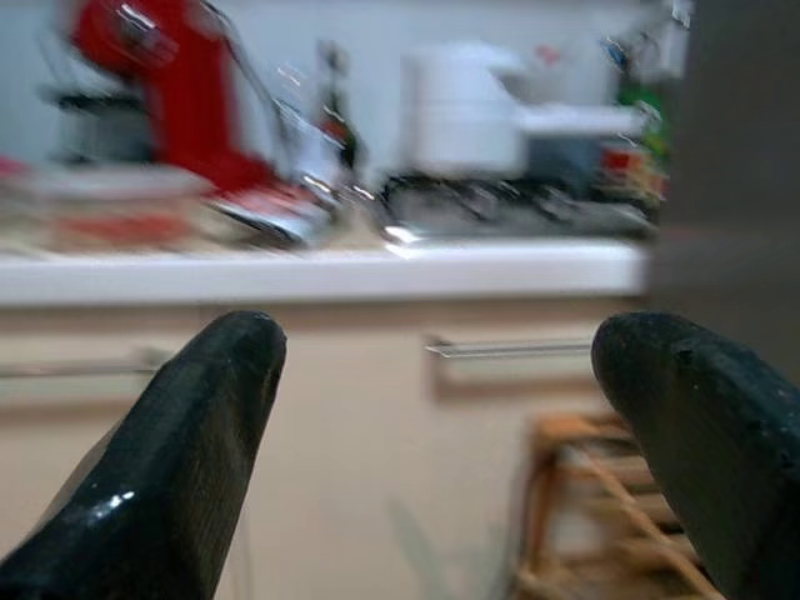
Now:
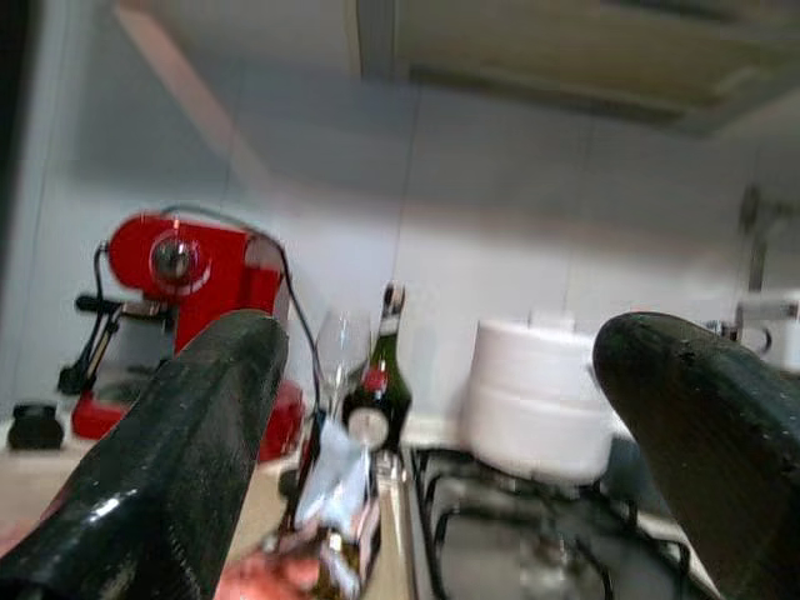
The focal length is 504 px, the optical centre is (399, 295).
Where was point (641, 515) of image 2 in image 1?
[549, 200]
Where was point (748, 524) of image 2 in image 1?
on the gripper
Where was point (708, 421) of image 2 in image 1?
on the gripper
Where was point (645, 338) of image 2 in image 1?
on the gripper
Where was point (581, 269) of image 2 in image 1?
[497, 13]
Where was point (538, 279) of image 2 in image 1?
[459, 28]
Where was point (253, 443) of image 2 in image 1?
on the gripper
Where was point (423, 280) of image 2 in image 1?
[359, 42]
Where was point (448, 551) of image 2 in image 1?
[403, 205]
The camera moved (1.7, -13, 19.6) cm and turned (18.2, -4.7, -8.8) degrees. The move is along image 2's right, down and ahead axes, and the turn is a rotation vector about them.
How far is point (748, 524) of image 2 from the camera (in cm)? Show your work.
Match in image 1: it moves with the camera, so can't triangulate
Depth by eye ≈ 6.5 cm
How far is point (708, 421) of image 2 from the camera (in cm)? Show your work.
Match in image 1: it moves with the camera, so can't triangulate
Depth by eye ≈ 7.0 cm
